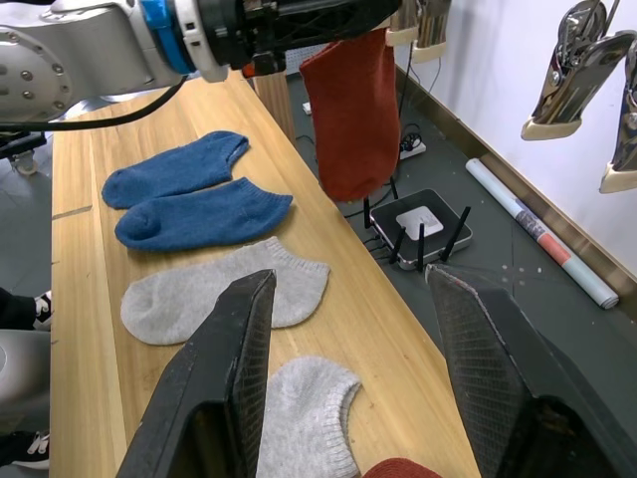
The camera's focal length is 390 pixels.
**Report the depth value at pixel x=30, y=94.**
~8.1 inches

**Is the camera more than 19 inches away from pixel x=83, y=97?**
No

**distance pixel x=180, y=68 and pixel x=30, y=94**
~3.1 inches

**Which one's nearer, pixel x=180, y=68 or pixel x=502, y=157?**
Pixel x=180, y=68

